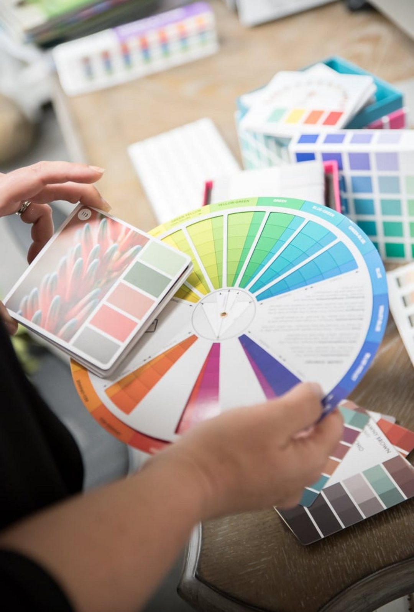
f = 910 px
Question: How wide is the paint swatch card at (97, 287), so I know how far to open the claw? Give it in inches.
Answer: 3.9 inches

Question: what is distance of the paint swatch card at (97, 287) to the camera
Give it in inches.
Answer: 25.1 inches

